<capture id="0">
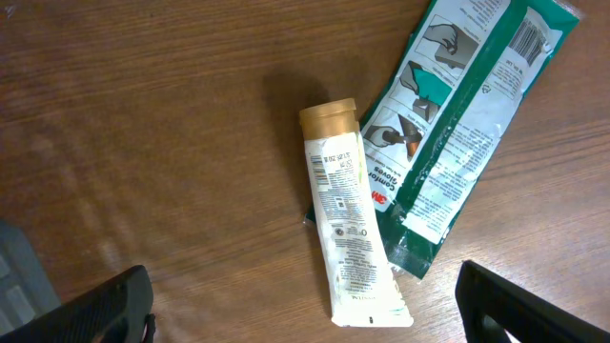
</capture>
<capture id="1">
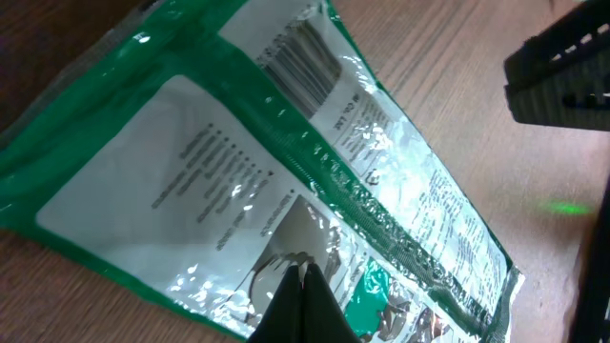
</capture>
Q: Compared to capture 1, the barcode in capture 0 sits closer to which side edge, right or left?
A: right
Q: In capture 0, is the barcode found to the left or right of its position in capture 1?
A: right
